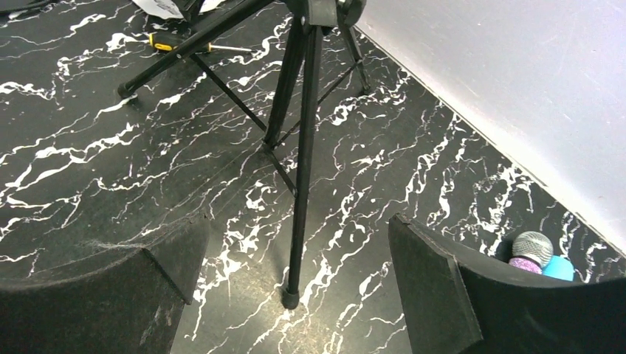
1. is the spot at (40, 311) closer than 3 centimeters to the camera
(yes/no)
no
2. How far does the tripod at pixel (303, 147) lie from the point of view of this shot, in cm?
27.7 centimeters
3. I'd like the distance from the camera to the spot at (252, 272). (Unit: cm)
39.3 centimeters
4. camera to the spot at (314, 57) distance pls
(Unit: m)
0.240 meters
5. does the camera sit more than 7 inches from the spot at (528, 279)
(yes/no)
no
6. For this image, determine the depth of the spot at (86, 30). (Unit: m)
0.460 meters
